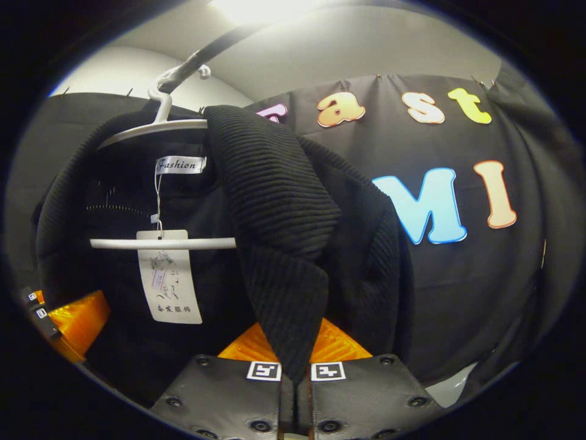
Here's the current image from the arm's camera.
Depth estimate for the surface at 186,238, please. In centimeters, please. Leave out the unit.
13.4
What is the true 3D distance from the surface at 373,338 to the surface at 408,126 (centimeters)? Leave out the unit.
83.3
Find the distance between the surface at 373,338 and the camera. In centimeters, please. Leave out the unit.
10.5
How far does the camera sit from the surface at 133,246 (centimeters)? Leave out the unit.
10.8
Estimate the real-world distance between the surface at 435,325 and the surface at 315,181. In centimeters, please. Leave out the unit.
77.3
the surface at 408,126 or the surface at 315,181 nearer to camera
surface at 315,181
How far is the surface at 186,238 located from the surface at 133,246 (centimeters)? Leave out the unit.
4.5
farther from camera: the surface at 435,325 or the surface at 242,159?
surface at 435,325
